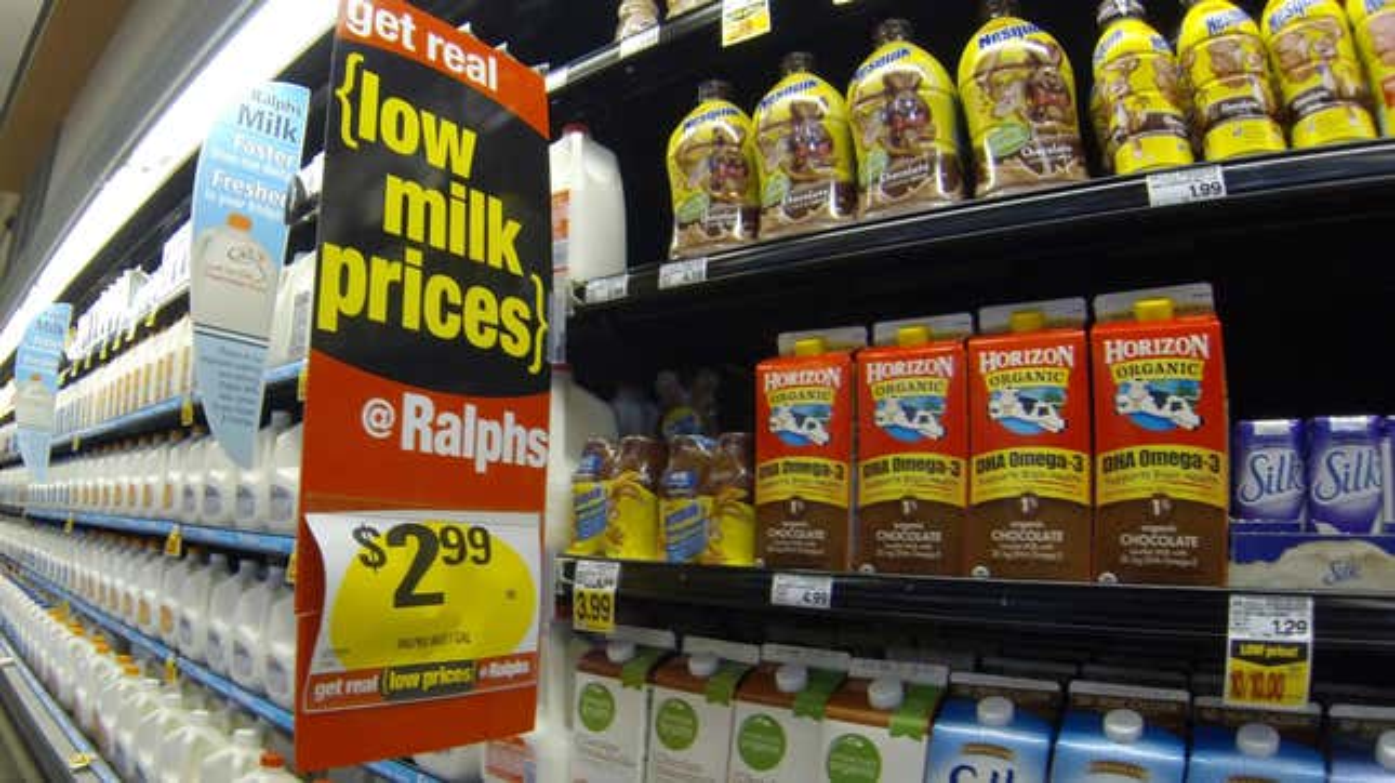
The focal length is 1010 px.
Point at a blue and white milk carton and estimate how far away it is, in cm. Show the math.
Location: (1346, 474)
Edge pixels: (1344, 416), (1348, 531)
Apparent size = √((1348 - 1344)² + (531 - 416)²) = 115 px
Real size ≈ 9.0 cm
Depth = focal length · real size / apparent size = 1010 · 9.0 / 115 = 79.0 cm
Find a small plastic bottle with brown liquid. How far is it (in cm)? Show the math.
Location: (803, 152)
Edge pixels: (799, 52), (807, 230)
Apparent size = √((807 - 799)² + (230 - 52)²) = 178 px
Real size ≈ 19.2 cm
Depth = focal length · real size / apparent size = 1010 · 19.2 / 178 = 108.9 cm
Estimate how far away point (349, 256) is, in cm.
89.6
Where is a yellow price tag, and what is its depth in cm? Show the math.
Location: (427, 604)
Edge pixels: (323, 613), (539, 593)
Apparent size = √((539 - 323)² + (613 - 593)²) = 217 px
Real size ≈ 19.6 cm
Depth = focal length · real size / apparent size = 1010 · 19.6 / 217 = 91.2 cm
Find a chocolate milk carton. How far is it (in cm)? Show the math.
Location: (1160, 438)
Edge pixels: (1158, 288), (1164, 582)
Apparent size = √((1164 - 1158)² + (582 - 288)²) = 294 px
Real size ≈ 24.2 cm
Depth = focal length · real size / apparent size = 1010 · 24.2 / 294 = 83.1 cm
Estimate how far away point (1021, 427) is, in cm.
88.7
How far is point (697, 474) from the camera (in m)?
1.10
